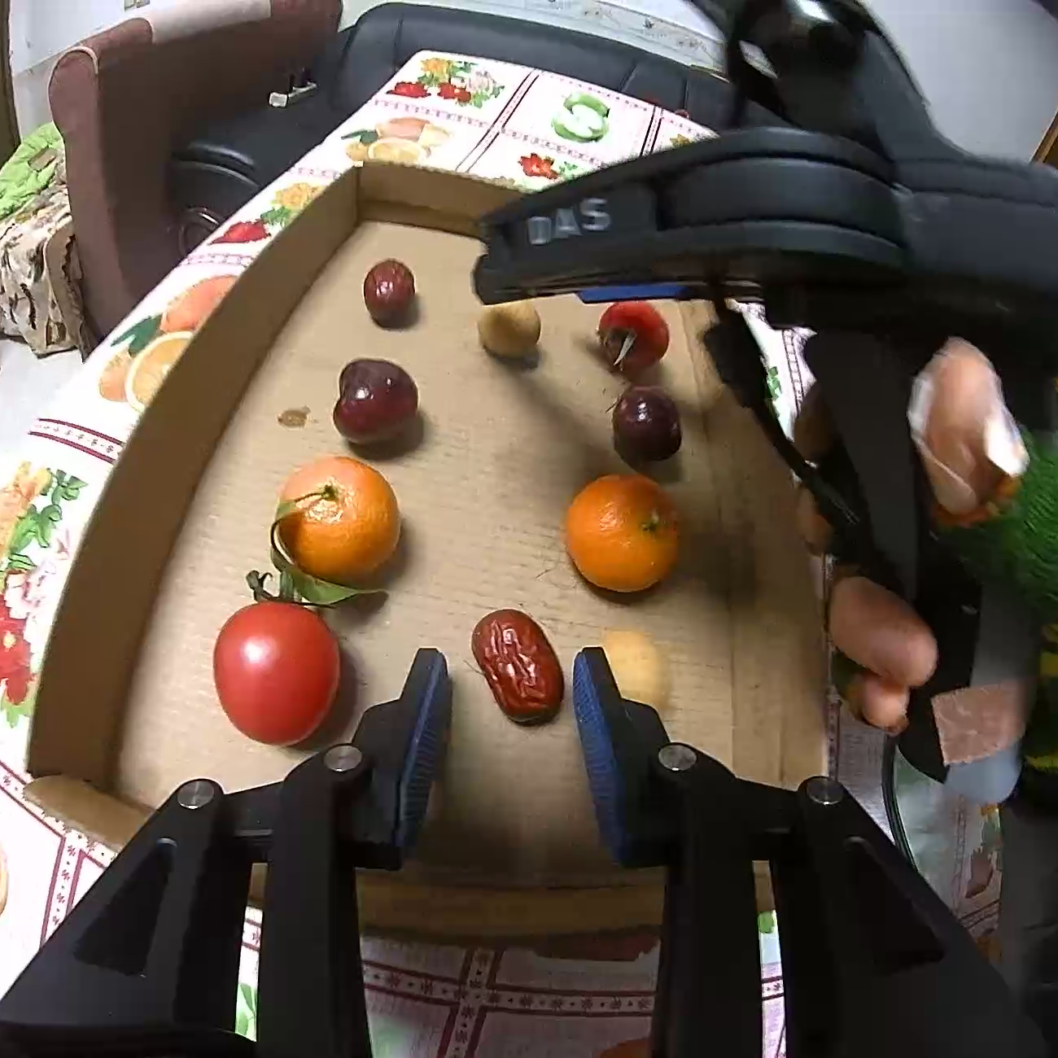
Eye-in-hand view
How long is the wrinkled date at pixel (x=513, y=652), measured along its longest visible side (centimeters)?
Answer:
About 3.2 cm, I think.
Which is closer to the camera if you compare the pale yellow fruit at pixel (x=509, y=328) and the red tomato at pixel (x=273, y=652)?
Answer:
It's the red tomato.
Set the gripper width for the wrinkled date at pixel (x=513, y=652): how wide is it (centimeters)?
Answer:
Maybe 1.9 cm.
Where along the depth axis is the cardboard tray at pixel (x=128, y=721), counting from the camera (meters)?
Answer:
Depth: 0.106 m.
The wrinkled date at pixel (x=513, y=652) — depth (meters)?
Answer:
I'd estimate 0.127 m.
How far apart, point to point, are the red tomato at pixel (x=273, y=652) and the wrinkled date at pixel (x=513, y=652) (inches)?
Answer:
They're about 2.3 in apart.
